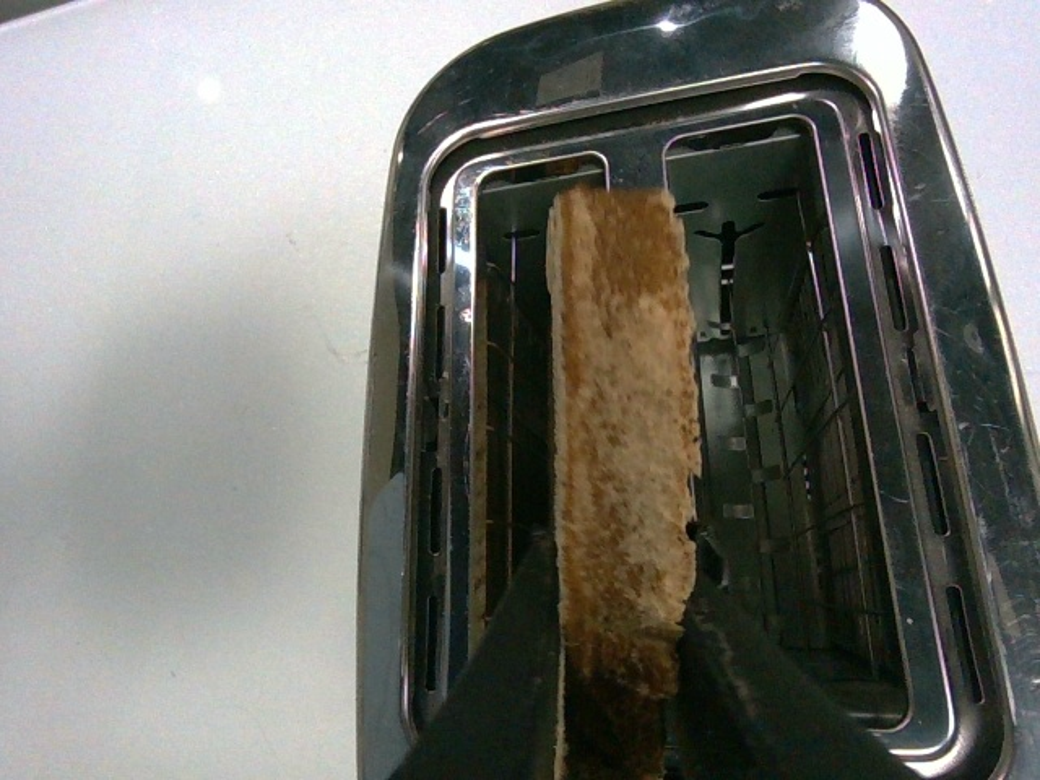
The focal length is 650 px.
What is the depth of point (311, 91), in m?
0.479
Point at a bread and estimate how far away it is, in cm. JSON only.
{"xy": [618, 374], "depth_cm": 8.3}
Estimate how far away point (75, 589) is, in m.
0.418
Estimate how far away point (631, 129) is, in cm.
17.6
